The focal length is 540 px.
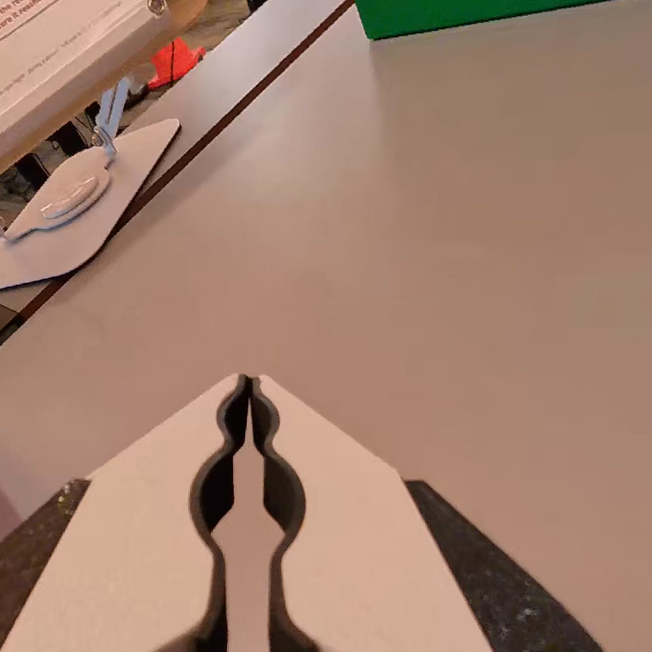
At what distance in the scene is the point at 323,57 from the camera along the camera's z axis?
532 millimetres

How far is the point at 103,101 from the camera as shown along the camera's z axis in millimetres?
509

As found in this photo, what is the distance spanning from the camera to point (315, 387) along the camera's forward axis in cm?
24.3

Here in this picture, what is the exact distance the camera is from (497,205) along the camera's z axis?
0.294 metres

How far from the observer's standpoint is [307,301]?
0.951ft

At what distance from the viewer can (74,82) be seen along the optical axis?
0.376m

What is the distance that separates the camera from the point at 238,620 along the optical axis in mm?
169

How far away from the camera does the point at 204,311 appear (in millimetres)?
315

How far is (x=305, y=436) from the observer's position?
4.22 inches
